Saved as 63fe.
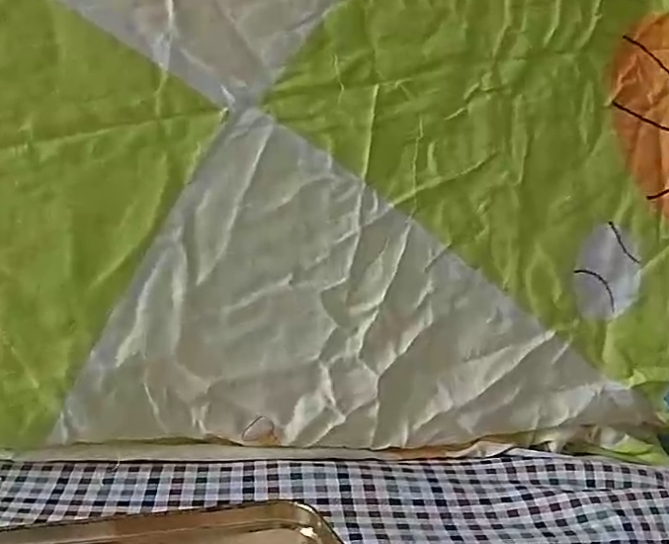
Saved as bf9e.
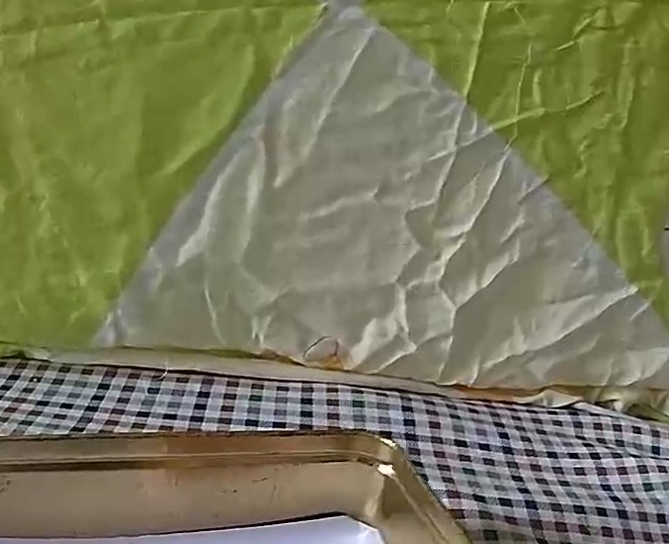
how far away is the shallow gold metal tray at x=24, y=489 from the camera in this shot 17.8 cm
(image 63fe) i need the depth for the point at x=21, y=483 31.2 cm
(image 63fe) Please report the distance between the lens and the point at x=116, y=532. 20.8 cm
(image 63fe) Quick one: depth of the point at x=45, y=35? 28.4 cm
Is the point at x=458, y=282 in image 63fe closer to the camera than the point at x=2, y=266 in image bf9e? no
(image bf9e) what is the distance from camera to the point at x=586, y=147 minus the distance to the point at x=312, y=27 4.3 cm
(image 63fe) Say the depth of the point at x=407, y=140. 34.7 cm
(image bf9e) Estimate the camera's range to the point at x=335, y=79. 29.3 cm
